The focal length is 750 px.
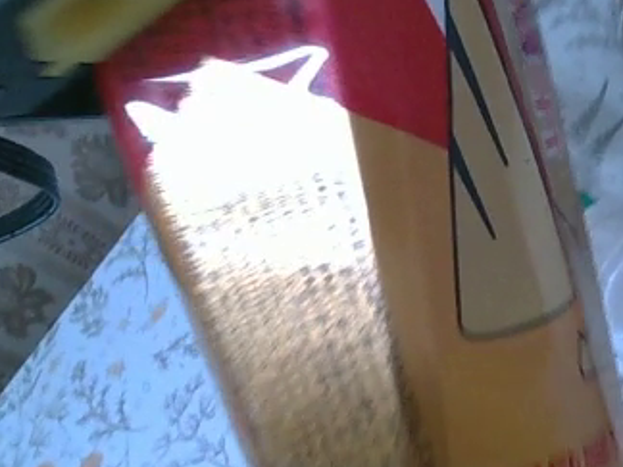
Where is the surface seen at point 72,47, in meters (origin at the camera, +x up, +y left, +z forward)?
(0.023, 0.029, 0.099)

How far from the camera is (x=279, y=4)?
0.093m

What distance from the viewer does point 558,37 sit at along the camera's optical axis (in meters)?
0.389

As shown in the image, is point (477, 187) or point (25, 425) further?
point (25, 425)

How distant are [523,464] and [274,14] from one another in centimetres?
6.6

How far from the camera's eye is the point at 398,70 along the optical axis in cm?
9.3

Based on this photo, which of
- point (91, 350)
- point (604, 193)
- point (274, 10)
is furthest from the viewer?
point (91, 350)

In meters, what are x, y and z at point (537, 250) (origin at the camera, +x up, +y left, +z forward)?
(-0.002, -0.031, 0.101)

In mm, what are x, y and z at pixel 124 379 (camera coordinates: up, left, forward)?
(-95, 120, 498)

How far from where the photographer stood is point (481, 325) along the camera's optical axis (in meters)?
0.096

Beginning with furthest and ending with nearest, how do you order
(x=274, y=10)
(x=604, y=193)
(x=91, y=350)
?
(x=91, y=350)
(x=604, y=193)
(x=274, y=10)

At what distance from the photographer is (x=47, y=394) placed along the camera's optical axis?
0.561 metres

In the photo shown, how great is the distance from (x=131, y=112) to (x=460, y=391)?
0.057 metres

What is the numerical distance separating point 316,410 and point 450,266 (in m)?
0.026

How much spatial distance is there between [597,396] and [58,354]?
21.07 inches

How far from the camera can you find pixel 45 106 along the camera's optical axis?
0.414 feet

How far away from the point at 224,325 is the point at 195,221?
0.015 m

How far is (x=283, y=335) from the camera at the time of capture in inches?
3.94

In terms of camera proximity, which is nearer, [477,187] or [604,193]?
[477,187]

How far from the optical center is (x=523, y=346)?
0.322 feet

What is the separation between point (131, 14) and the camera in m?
0.097

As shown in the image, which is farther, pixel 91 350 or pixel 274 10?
pixel 91 350
